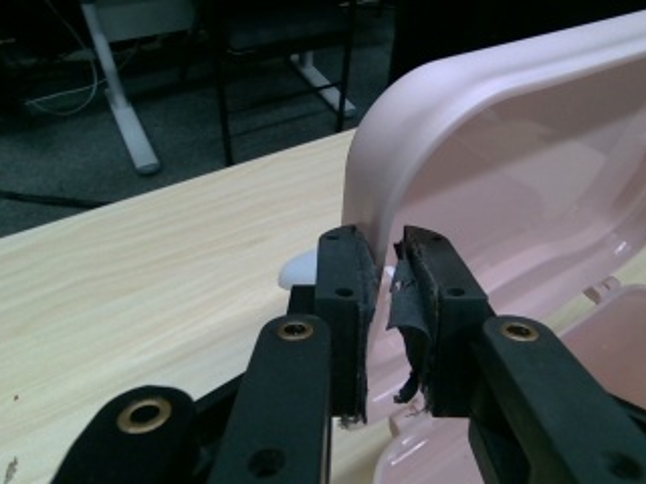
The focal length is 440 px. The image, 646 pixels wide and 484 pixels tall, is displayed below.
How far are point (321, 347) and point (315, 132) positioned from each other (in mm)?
1603

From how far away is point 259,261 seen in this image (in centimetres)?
41.5

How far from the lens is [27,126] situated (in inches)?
61.02

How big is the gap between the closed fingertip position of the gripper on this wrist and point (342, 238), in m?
0.015

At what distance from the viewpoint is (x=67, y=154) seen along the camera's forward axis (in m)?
1.465

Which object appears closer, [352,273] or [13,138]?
[352,273]

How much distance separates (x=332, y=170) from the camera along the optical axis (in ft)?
1.663

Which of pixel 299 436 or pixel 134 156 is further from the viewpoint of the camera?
pixel 134 156

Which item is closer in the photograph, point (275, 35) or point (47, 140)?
point (275, 35)

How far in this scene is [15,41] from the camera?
171.1 centimetres

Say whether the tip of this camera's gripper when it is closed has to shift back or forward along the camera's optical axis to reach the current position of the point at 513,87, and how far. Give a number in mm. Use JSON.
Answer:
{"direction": "back", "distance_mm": 22}

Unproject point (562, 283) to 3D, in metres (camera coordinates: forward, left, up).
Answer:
(0.242, -0.136, -0.024)

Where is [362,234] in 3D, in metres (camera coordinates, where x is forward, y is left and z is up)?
(0.111, -0.010, 0.002)

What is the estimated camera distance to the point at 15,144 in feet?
4.873

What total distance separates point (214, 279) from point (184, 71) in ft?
5.371

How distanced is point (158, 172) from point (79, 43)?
2.564ft

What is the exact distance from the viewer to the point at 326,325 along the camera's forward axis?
0.238 ft

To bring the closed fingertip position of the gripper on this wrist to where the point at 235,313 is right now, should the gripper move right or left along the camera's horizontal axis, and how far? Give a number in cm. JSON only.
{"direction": "left", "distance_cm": 8.9}

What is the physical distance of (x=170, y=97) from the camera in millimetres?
1705

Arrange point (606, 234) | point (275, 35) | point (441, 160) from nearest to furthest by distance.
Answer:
point (441, 160) < point (606, 234) < point (275, 35)

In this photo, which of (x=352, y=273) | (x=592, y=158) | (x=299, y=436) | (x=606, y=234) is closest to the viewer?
(x=299, y=436)

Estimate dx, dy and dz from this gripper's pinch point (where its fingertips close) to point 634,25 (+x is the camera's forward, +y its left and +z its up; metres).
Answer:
(0.015, -0.080, 0.073)

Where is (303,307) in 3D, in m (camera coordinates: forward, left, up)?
(0.091, 0.004, -0.014)

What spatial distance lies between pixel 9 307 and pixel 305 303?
383 mm

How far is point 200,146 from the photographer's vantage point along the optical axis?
1.528 meters

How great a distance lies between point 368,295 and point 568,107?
136mm

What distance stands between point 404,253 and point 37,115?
186.1cm
